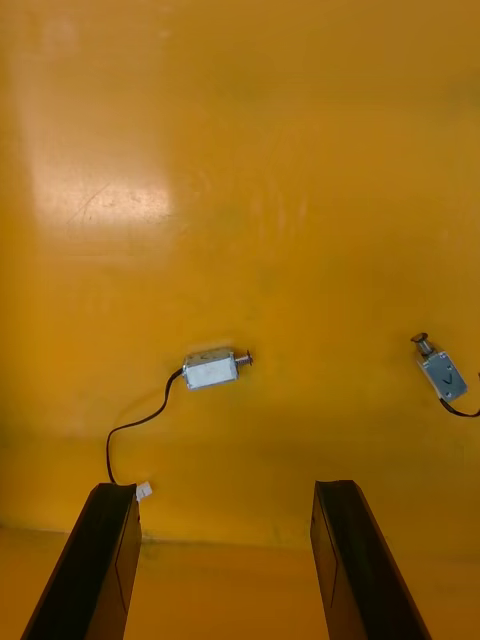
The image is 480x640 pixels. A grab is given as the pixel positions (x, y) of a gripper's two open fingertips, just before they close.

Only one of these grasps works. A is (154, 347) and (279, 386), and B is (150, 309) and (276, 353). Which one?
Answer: A

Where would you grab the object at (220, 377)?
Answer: [[213, 325], [226, 402]]

